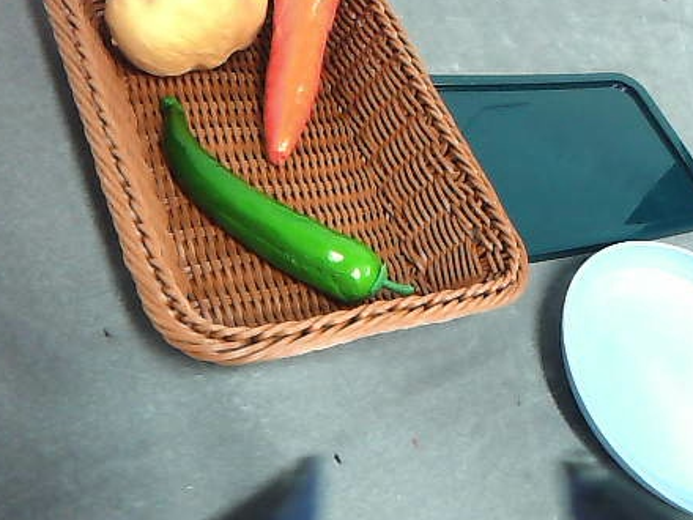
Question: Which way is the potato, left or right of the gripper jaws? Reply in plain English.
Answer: That's left.

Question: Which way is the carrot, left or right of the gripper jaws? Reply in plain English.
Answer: That's left.

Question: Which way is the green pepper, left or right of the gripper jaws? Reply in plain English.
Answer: That's left.

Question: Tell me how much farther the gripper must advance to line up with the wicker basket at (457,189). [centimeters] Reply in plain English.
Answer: Around 28.4 centimeters to go.

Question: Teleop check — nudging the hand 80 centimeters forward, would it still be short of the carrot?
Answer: no

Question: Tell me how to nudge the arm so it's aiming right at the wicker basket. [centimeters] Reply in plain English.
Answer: 0.7 centimeters right and 0.7 centimeters up.

